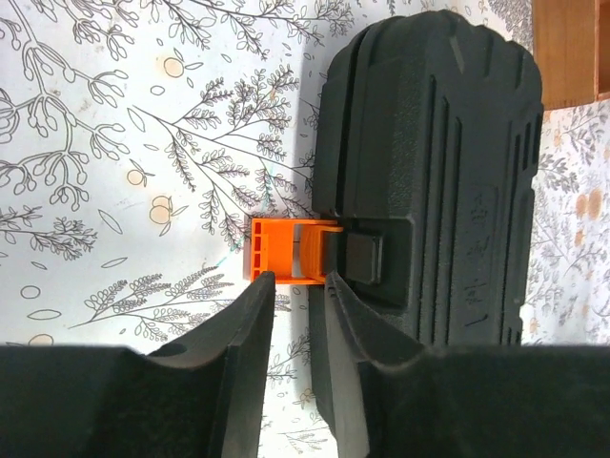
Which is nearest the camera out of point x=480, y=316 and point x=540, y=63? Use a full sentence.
When point x=480, y=316 and point x=540, y=63 are compared by distance to the camera, the closer is point x=480, y=316.
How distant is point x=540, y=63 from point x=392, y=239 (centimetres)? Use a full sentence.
Measured point to point, point x=392, y=239 and point x=540, y=63 are 28.8 centimetres apart.
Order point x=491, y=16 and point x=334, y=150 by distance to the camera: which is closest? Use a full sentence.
When point x=491, y=16 and point x=334, y=150 are compared by distance to the camera, the closer is point x=334, y=150.
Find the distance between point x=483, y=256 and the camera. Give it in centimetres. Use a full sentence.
Point x=483, y=256 appears at a camera distance of 21.0 centimetres.
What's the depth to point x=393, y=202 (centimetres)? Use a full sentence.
In this image, the depth of point x=393, y=202 is roughly 17.2 centimetres.
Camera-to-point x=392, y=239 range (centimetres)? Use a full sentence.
By my estimate, point x=392, y=239 is 17.8 centimetres from the camera.
